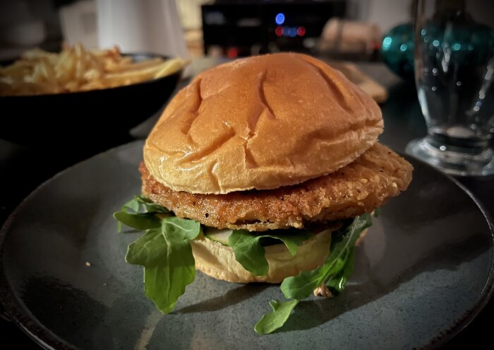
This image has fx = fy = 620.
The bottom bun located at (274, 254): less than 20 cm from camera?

no

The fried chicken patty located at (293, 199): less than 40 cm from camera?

yes

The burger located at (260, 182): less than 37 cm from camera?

yes

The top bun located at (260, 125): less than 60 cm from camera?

yes

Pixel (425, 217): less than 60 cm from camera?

yes

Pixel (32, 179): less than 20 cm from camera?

no

